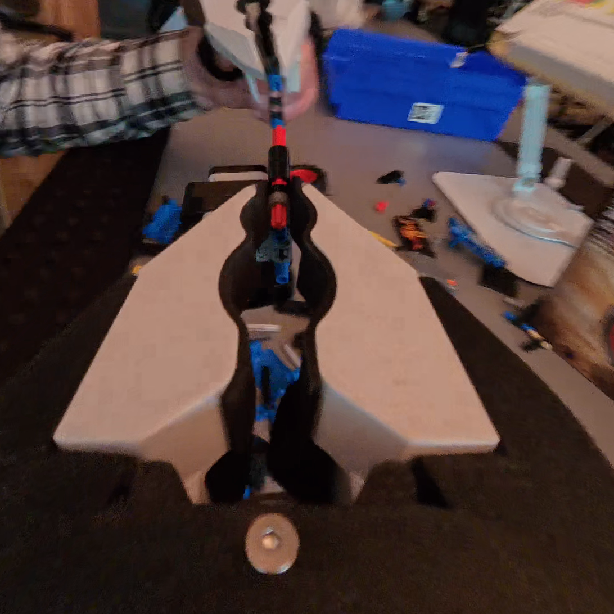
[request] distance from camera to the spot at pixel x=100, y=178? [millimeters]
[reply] 390
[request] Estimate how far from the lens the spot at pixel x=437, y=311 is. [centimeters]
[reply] 8.9
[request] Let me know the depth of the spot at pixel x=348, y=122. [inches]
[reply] 26.5
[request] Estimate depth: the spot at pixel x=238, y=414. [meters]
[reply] 0.076
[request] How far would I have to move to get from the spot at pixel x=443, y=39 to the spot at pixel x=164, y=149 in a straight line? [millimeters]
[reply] 2859
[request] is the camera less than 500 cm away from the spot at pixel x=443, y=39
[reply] yes
